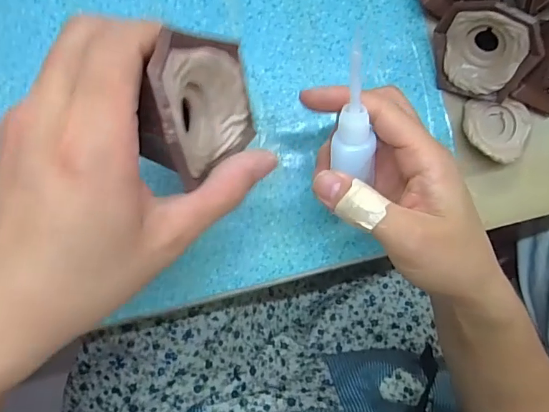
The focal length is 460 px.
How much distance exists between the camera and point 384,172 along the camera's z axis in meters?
0.27

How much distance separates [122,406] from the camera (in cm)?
39.1

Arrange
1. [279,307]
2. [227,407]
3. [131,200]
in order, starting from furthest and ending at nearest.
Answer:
[279,307] > [227,407] > [131,200]

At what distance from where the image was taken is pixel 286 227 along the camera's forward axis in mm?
307

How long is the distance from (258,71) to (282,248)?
0.12 meters

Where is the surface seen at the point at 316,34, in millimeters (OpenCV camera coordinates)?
(30, -119, 314)

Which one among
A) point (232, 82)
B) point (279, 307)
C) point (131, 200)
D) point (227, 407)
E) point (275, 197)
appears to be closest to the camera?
point (131, 200)

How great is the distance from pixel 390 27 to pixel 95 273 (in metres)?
0.26

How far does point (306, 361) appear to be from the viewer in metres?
0.46

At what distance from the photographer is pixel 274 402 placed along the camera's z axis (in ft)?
1.26

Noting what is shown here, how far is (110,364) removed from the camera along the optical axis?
393mm

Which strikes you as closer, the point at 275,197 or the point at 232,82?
the point at 232,82

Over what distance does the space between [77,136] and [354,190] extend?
0.13 metres

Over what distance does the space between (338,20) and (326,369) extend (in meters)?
0.31

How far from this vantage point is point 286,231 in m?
0.31

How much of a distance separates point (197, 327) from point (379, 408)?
17.4 cm

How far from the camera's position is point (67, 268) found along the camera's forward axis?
0.534 ft

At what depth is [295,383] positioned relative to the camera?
1.343 feet

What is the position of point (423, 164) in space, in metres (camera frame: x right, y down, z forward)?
(0.076, -0.021, 0.226)

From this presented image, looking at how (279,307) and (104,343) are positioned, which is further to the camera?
(279,307)

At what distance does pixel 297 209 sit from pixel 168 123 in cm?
15.1

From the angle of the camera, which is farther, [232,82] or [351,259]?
[351,259]

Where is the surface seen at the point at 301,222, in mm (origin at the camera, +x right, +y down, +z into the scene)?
(19, 11, 308)
